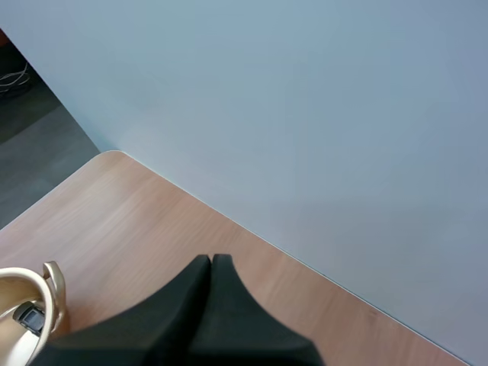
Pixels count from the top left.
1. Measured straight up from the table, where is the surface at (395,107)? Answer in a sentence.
Relative to the table, the height of the surface at (395,107) is 28.9 cm.
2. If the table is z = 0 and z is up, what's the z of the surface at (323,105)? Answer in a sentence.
Relative to the table, the height of the surface at (323,105) is 27.4 cm.
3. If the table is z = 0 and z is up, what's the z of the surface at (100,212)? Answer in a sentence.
Relative to the table, the height of the surface at (100,212) is 0.0 cm.
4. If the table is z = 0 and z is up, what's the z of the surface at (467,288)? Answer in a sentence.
Measured up from the table, the surface at (467,288) is at 14.7 cm.
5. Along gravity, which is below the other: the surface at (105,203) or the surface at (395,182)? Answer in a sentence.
Of the surface at (105,203) and the surface at (395,182), the surface at (105,203) is lower.
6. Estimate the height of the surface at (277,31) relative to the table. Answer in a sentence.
Relative to the table, the height of the surface at (277,31) is 31.5 cm.
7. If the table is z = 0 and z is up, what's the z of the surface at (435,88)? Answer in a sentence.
Relative to the table, the height of the surface at (435,88) is 30.6 cm.
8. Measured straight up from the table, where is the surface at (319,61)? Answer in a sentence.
Relative to the table, the height of the surface at (319,61) is 30.3 cm.
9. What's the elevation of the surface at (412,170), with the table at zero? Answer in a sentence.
The surface at (412,170) is 24.8 cm above the table.
